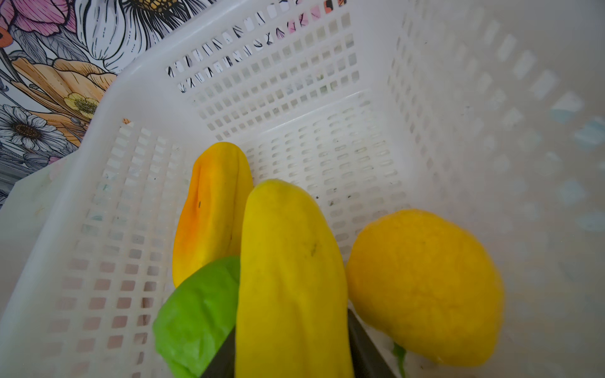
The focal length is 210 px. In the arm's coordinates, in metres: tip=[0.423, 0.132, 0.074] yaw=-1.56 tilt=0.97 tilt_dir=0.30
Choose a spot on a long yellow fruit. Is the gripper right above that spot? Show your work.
Long yellow fruit: at (287, 262)
Going straight down, the gripper lands at: (294, 321)
Gap right in the image ~ 0.012 m, after correcting for the viewing angle (in raw pixels, the point is left of the landing spot)
Gap up in the image ~ 0.018 m
Image right, in the arm's axes = (cos(yaw), sin(yaw)) = (cos(-1.56), sin(-1.56)) = (0.011, -1.000)
Image up, in the arm's axes = (-sin(yaw), cos(yaw)) = (1.000, 0.011)
Move = gap right * image right + gap up * image up = 0.012 * (0.011, -1.000) + 0.018 * (1.000, 0.011) = (0.018, -0.012) m
Target = tip + move = (0.423, 0.132) + (0.018, -0.012) = (0.441, 0.120) m
Length of the move = sqrt(0.018**2 + (-0.012)**2) = 0.022 m
Lined up (within 0.02 m)? 0.022 >= 0.02, so no
